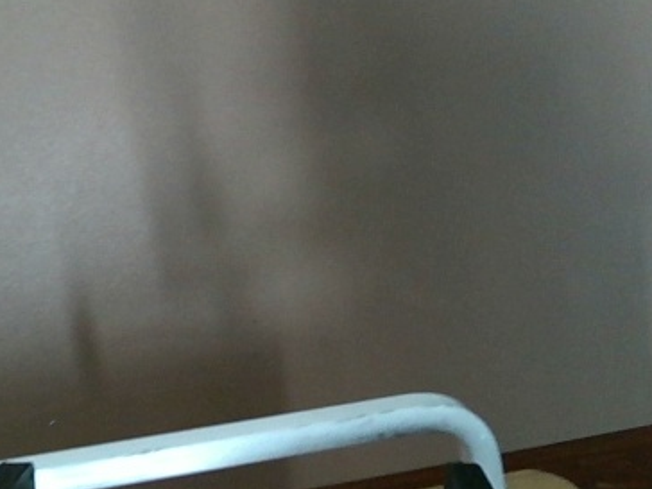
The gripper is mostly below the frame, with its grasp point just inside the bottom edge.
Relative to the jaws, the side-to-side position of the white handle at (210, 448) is 8 mm to the left.
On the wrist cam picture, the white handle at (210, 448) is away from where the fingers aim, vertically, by 3 mm up.
